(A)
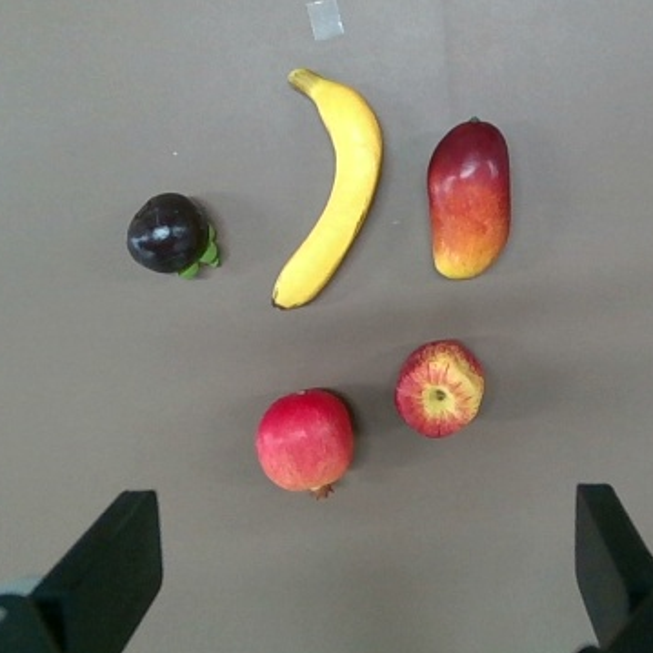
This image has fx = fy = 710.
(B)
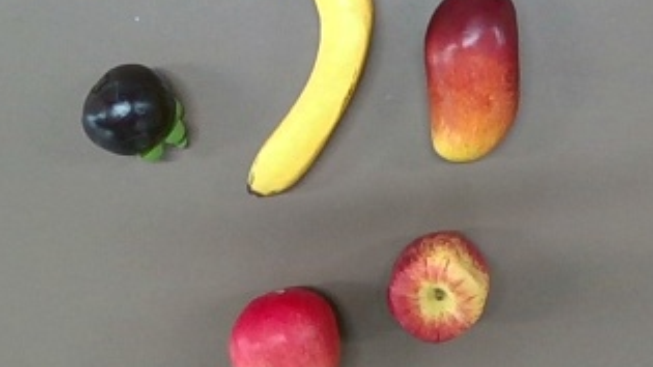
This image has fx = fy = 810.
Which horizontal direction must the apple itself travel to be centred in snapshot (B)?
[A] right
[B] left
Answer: [B] left
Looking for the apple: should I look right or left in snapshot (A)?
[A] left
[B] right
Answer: [B] right
